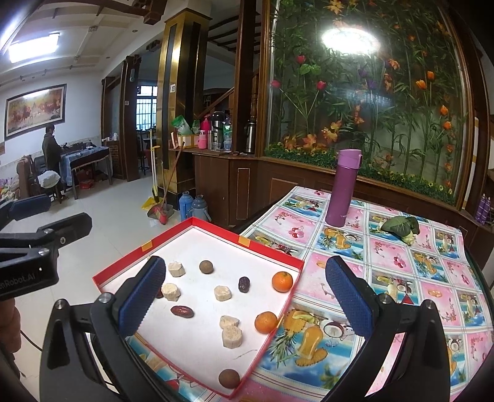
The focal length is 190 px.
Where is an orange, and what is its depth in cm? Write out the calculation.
Position in the image: (282, 281)
Endpoints: (271, 281), (293, 281)
Span in the image = 293 - 271 = 22 px
Actual span ≈ 3.4 cm
Distance = focal length × actual span / span in the image = 190 × 3.4 / 22 = 29.4 cm
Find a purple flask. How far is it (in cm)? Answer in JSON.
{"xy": [349, 158], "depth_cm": 42.2}
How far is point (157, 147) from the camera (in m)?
2.055
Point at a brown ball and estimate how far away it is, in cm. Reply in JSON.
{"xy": [206, 265], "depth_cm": 29.6}
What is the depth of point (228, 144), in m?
1.694
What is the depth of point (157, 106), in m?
1.937
